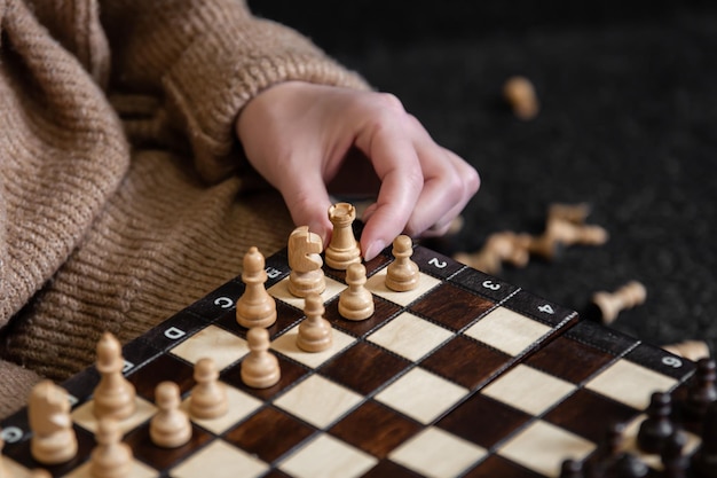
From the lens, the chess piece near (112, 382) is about 0.74 m away.
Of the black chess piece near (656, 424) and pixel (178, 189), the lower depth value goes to the black chess piece near (656, 424).
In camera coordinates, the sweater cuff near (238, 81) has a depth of 0.97 m.
